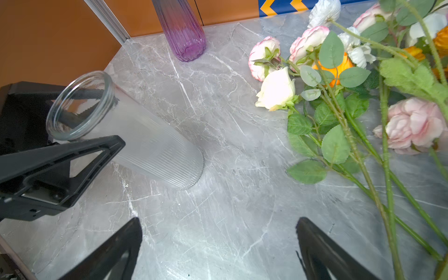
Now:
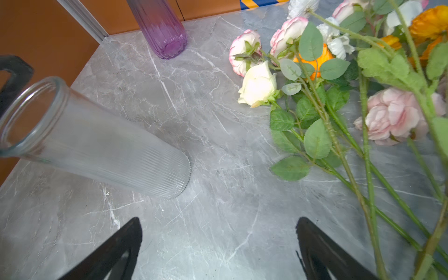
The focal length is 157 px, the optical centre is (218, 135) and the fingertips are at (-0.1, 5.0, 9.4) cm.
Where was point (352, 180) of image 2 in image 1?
[371, 186]
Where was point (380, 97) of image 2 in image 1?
[401, 106]
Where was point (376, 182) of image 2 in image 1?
[395, 191]
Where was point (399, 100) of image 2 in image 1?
[422, 110]
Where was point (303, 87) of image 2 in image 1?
[322, 93]
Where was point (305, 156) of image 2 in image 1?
[322, 161]
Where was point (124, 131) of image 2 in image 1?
[154, 127]
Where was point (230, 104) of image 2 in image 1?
[247, 107]
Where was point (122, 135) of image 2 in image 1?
[153, 129]
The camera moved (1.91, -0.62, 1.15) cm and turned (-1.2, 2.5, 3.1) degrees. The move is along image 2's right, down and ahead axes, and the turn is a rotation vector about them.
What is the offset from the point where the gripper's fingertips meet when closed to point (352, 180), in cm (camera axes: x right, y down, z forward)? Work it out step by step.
Match in image 1: (371, 186)
Lens distortion: small
Corrected for the turn = (371, 186) rotated by (1.2, -2.5, -3.1) degrees = (360, 173)
Shift in x = 360 - 352 = 8 px, too small to triangulate
Depth ~ 18.5 cm
Right of the camera ~ 15.8 cm
Down from the camera ~ 5.0 cm
Offset = (right, down, depth) - fingertips = (15.8, 5.0, 18.5) - (-0.1, 5.0, 9.4) = (15.9, 0.0, 9.1) cm
Between the fingers? no
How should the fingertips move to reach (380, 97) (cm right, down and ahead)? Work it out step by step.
Match in image 1: (401, 106)
Lens distortion: small
Corrected for the turn = (401, 106) rotated by (1.2, -2.5, -3.1) degrees = (385, 95)
Shift in x = 385 - 380 = 5 px, too small to triangulate
Depth ~ 20.3 cm
Right of the camera ~ 20.9 cm
Down from the camera ~ -4.5 cm
Offset = (right, down, depth) - fingertips = (20.9, -4.5, 20.3) - (-0.1, 5.0, 9.4) = (21.0, -9.5, 10.9) cm
Between the fingers? no
